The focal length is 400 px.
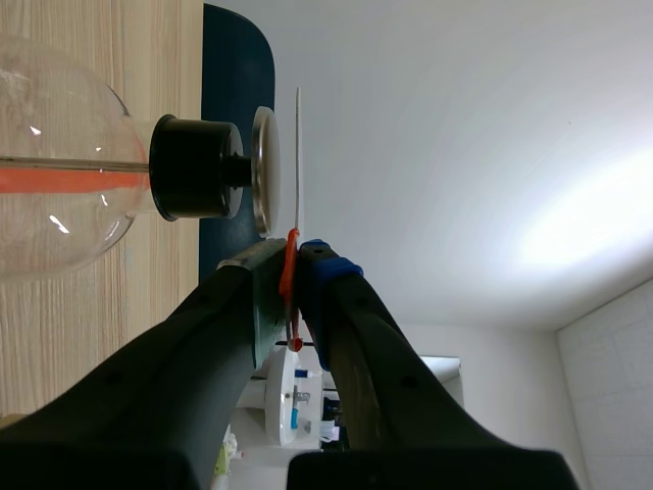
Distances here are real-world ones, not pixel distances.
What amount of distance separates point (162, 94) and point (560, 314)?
8.120 feet

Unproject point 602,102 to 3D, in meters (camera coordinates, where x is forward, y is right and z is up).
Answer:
(1.060, 0.727, 0.377)

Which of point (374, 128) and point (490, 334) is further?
point (490, 334)

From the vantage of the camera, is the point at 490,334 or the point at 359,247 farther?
the point at 490,334

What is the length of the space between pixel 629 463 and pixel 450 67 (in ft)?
6.873

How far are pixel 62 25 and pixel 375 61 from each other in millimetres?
850

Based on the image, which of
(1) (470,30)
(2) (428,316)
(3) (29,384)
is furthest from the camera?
(2) (428,316)

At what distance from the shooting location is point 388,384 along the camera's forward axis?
67 mm

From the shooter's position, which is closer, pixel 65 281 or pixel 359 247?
pixel 65 281

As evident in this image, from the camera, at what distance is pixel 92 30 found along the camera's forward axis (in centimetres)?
29.2

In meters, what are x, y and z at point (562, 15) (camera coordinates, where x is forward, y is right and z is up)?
(0.873, 0.510, 0.503)

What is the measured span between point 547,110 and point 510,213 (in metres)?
0.498

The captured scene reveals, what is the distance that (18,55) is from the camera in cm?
13.3

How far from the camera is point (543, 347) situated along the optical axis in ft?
8.160

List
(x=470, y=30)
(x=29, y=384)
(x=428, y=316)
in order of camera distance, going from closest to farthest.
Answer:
(x=29, y=384) < (x=470, y=30) < (x=428, y=316)

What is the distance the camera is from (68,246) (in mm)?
147

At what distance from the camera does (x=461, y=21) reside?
2.941 ft

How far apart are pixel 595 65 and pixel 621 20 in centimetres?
11.1

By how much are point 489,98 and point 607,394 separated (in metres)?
1.855

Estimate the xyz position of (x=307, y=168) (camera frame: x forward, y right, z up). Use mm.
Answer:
(1363, -85, 251)

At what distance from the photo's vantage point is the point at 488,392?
237.6 cm

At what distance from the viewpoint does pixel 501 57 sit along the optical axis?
3.169ft

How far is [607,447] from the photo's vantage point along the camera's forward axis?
6.690 feet
